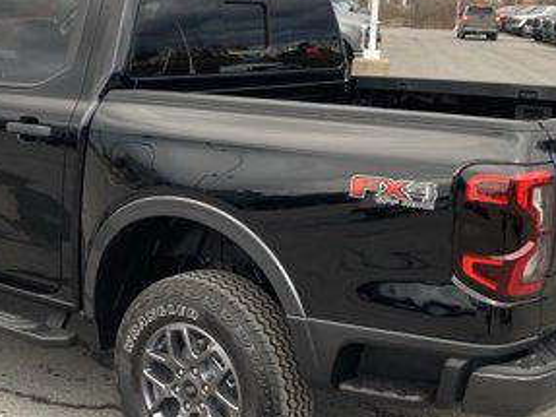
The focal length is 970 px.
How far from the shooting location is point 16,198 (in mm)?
3799

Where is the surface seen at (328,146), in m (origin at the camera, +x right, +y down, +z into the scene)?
(0.15, -0.19, 3.00)

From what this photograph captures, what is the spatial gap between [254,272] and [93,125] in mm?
803

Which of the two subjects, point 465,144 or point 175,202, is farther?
point 175,202

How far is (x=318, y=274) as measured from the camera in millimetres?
3015

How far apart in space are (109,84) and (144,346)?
0.99m

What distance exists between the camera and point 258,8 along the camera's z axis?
4.32 metres

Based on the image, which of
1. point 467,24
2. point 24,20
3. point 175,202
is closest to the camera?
point 175,202

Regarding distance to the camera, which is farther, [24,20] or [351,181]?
[24,20]

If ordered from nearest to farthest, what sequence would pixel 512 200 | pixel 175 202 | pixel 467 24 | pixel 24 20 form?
pixel 512 200 → pixel 175 202 → pixel 24 20 → pixel 467 24

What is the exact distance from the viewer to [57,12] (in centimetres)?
383

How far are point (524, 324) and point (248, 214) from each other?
0.92 m

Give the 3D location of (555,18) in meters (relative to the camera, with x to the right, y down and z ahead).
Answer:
(11.89, -8.17, 43.26)

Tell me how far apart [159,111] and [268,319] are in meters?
0.84

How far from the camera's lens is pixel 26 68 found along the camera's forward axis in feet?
12.7

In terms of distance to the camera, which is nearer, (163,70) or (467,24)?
(163,70)

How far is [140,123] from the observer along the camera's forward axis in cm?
344

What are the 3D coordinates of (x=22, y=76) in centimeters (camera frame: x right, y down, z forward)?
(-103, -53, 387)

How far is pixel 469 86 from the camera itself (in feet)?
15.1

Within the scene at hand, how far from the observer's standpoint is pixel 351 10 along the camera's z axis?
28362mm

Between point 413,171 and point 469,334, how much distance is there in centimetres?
49

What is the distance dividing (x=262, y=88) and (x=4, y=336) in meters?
1.87

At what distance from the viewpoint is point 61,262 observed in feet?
12.2
